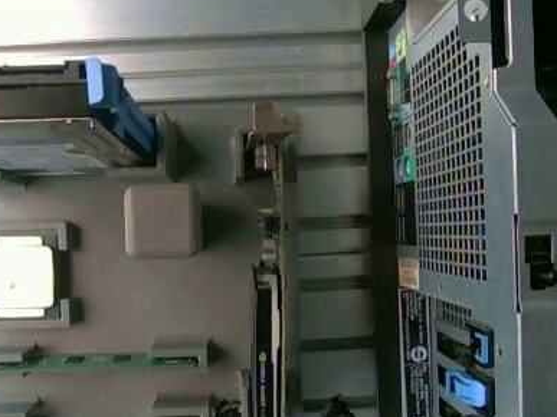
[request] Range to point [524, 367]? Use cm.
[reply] 20.3 centimeters
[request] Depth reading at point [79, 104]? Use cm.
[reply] 21.0 centimeters
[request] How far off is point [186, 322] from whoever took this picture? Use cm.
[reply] 35.6 centimeters
